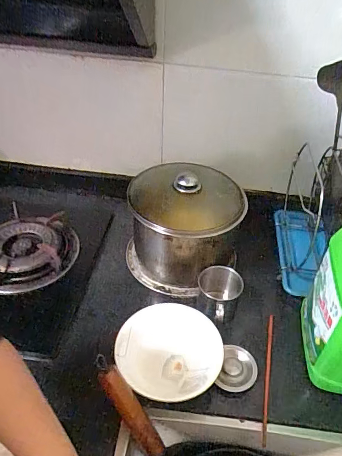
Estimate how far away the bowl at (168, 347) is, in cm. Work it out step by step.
Endpoints: (113, 352), (224, 352)
Real size ~ 18.7 cm
Size in pixels = 224 - 113 = 111 px
Focal length ~ 380 px
Distance = focal length * real size / size in pixels = 380 * 18.7 / 111 = 64.0 cm
